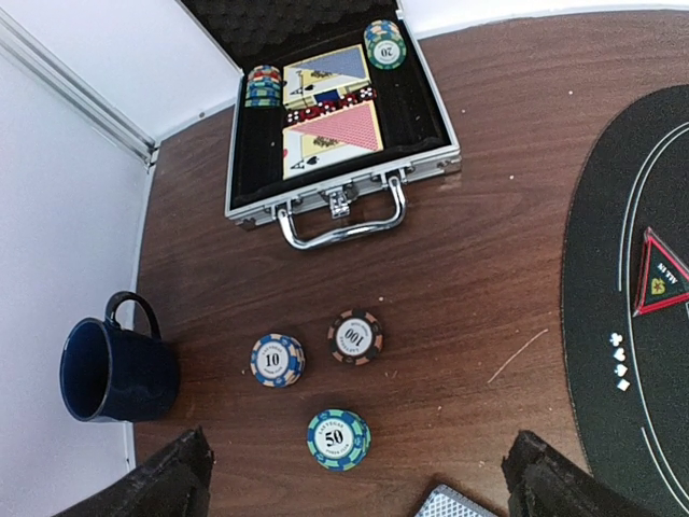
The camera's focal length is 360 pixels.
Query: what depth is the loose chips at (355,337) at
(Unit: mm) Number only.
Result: 256
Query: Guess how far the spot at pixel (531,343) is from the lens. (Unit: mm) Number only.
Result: 225
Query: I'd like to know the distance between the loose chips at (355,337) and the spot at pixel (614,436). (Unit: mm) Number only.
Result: 198
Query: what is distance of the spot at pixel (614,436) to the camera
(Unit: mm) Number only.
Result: 182
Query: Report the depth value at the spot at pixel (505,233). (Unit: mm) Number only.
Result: 257
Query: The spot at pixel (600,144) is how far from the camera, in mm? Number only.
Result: 250
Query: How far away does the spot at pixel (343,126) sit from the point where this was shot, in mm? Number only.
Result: 306
